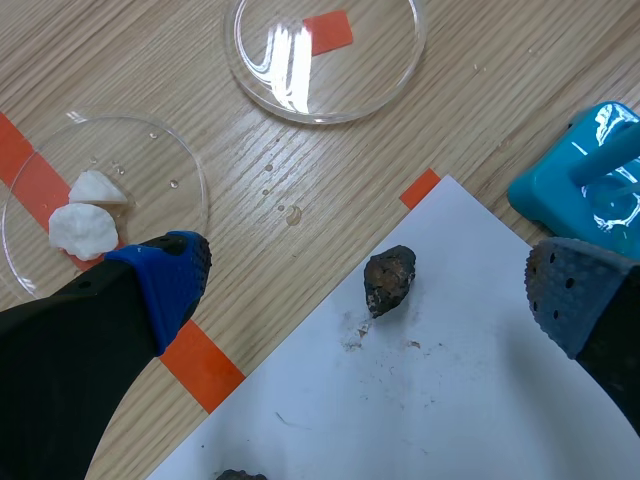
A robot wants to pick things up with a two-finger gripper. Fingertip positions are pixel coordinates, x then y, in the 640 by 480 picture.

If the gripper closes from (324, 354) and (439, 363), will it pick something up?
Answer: No

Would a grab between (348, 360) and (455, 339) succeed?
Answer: No

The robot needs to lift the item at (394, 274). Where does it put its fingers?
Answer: [[335, 283], [439, 281]]

